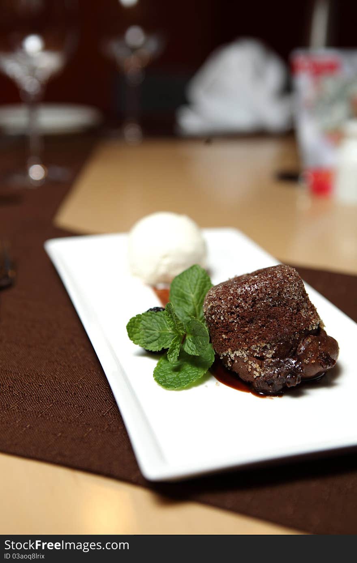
Question: i wonder if the mint sprig at (178, 331) is wider than 0.03 metres
Reply YES or NO.
Answer: YES

Question: Determine the physical width of the scoop of vanilla ice cream. In m, please. Tell me briefly.
Answer: It's about 0.052 metres across.

Question: 0.067 metres: is the white napkin wider than that? Reply YES or NO.
Answer: YES

Question: I'm wondering whether the chocolate cake is less wide than 0.057 metres. Reply YES or NO.
Answer: NO

Question: Which one's further back, the chocolate cake or the scoop of vanilla ice cream? Tell me briefly.
Answer: I'd go with the scoop of vanilla ice cream.

Question: Length of the mint sprig at (178, 331) (m)? Tell me briefly.
Answer: Looks like 0.066 metres.

Question: How far from the camera would you say the mint sprig at (178, 331) is (m)? Tell me briefly.
Answer: Around 0.481 metres.

